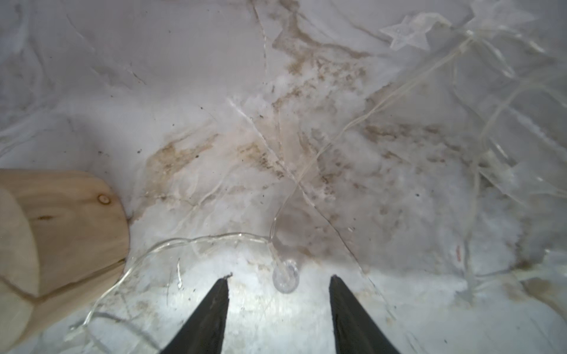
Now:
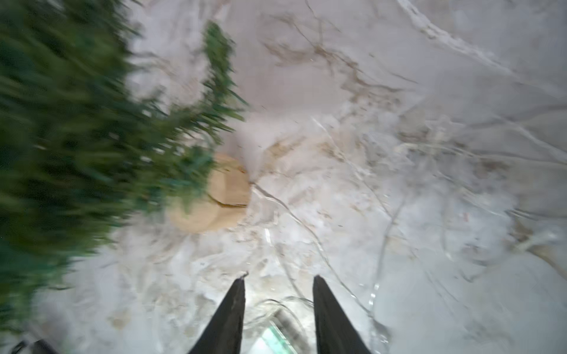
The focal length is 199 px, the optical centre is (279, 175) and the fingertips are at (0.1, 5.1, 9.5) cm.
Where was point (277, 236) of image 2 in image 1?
[184, 306]
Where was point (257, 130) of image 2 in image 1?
[132, 121]
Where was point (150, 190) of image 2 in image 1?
out of view
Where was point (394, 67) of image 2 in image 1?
[356, 13]
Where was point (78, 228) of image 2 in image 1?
out of view
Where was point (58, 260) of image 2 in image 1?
out of view
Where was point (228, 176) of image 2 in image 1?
[46, 231]
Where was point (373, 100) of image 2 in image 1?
[325, 70]
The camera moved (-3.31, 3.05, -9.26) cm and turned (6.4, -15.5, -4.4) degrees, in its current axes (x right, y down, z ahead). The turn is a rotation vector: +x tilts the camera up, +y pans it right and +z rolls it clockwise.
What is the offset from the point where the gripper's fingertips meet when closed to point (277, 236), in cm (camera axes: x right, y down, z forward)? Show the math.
Same point in image 1: (184, 306)
Lens distortion: small
Corrected for the turn = (184, 306) rotated by (-6.4, 15.5, 4.4) degrees = (229, 320)
Shift in y = 320 − 236 = 84 px
Pixels from centre = 320 − 175 = 145 px
Depth = (focal length × move down − pixels from centre × move ahead) / shift = (199 × 3.05 − 145 × (-9.26)) / 84 = (606.95 − (-1342.7)) / 84 = 1949.65 / 84 = 23.2 cm
Right of the camera ≈ -0.2 cm
Down from the camera ≈ 6.6 cm
Offset = (right, down, depth) − fingertips = (-0.2, 6.6, 23.2) − (0.1, 5.1, 9.5) = (-0.3, 1.5, 13.7) cm
Would closing now pinch that exact spot? no
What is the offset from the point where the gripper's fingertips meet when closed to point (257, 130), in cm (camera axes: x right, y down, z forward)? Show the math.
Same point in image 1: (132, 121)
Lens distortion: small
Corrected for the turn = (132, 121) rotated by (-6.4, 15.5, 4.4) degrees = (208, 143)
Shift in x = 208 − 257 = -49 px
Pixels from centre = 208 − 279 = -71 px
Depth = (focal length × move right − pixels from centre × move ahead) / shift = (199 × (-3.31) − (-71) × (-9.26)) / (-49) = (-658.69 − 657.46) / (-49) = -1316.15 / (-49) = 26.9 cm
Right of the camera ≈ -2.9 cm
Down from the camera ≈ -5.7 cm
Offset = (right, down, depth) − fingertips = (-2.9, -5.7, 26.9) − (0.1, 5.1, 9.5) = (-3.0, -10.8, 17.4) cm
Would closing now pinch that exact spot? no
